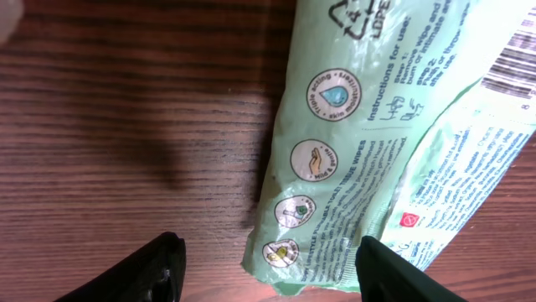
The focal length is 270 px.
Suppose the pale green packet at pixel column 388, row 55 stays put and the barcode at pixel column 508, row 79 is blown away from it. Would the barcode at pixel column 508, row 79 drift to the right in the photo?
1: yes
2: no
1
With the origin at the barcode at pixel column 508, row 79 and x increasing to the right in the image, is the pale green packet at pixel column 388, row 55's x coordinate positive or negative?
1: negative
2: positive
1
